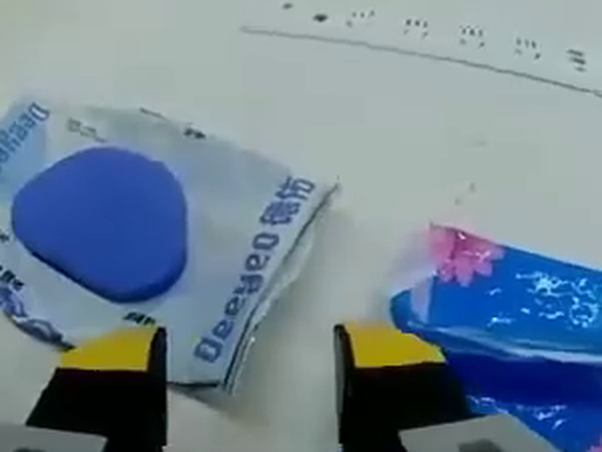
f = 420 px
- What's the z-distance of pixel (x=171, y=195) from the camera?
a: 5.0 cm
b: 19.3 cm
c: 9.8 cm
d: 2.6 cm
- b: 19.3 cm
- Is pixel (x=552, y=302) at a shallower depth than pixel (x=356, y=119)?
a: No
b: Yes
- b: Yes
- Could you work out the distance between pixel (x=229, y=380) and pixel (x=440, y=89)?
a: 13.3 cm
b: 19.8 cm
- b: 19.8 cm
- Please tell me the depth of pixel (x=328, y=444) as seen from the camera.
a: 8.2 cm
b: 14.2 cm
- b: 14.2 cm
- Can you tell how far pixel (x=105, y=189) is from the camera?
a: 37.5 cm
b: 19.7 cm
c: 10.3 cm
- b: 19.7 cm
